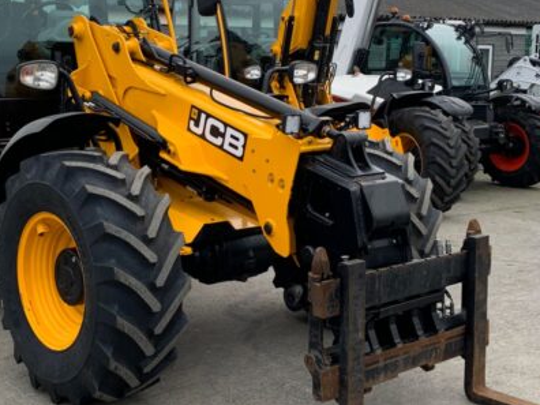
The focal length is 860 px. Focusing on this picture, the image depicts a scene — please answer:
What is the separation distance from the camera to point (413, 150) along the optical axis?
9888 mm

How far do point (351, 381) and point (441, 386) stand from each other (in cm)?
114

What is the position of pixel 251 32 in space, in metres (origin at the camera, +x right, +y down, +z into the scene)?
(-0.21, -1.95, 9.83)

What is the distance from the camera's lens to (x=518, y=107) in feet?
40.1

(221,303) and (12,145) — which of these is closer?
(12,145)

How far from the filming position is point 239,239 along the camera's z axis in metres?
4.68

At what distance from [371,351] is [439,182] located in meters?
5.73

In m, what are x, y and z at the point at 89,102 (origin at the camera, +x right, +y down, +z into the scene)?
(-1.06, -0.58, 4.99)

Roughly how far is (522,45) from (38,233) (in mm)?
22872

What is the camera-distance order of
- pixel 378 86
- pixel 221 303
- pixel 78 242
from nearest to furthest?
pixel 78 242 → pixel 221 303 → pixel 378 86

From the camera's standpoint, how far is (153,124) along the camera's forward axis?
15.3 feet

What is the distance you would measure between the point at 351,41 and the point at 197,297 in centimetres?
599

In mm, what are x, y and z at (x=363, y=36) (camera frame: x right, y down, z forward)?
(1217, -2173, 11278)

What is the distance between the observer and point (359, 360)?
3.75 meters

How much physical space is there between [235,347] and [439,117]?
16.9 ft

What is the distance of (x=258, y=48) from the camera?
32.3 feet

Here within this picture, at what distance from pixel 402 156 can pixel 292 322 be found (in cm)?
153

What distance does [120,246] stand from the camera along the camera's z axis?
3.90 metres

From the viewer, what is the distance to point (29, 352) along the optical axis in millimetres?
4432

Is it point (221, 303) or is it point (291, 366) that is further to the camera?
point (221, 303)

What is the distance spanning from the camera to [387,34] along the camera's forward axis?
11746mm

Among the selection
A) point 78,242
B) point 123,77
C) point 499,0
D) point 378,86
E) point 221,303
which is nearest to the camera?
point 78,242
